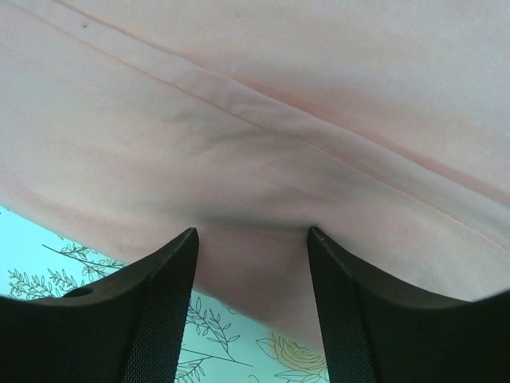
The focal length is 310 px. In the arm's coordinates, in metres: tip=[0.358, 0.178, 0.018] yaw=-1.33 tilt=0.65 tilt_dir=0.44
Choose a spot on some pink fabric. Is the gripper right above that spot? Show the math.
Pink fabric: pixel (250, 123)
Where the gripper would land: (253, 232)
Offset right in the picture: about -0.001 m
Offset up in the picture: about 0.052 m
Picture right, in the arm's axes = (cos(yaw), sin(yaw)) = (cos(-1.33), sin(-1.33)) = (0.238, -0.971)
Picture up, in the arm's axes = (-sin(yaw), cos(yaw)) = (0.971, 0.238)
Move = offset right * picture right + offset up * picture up = -0.001 * (0.238, -0.971) + 0.052 * (0.971, 0.238) = (0.050, 0.013) m
Goal = tip + move = (0.358, 0.178) + (0.050, 0.013) = (0.408, 0.191) m
Distance to move = sqrt(0.050^2 + 0.013^2) = 0.052 m
Lined up (within 0.02 m)? 0.052 >= 0.02, so no
